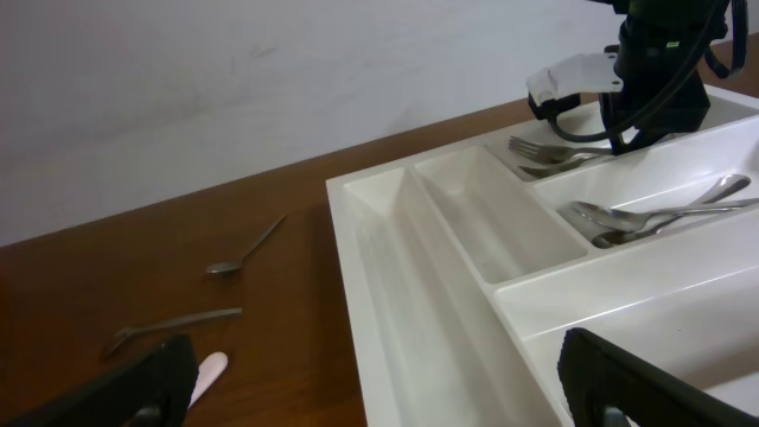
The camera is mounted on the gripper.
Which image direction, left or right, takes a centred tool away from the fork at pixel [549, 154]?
left

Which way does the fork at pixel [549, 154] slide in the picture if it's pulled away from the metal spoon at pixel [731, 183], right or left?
left

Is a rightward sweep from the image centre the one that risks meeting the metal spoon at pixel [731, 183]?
yes

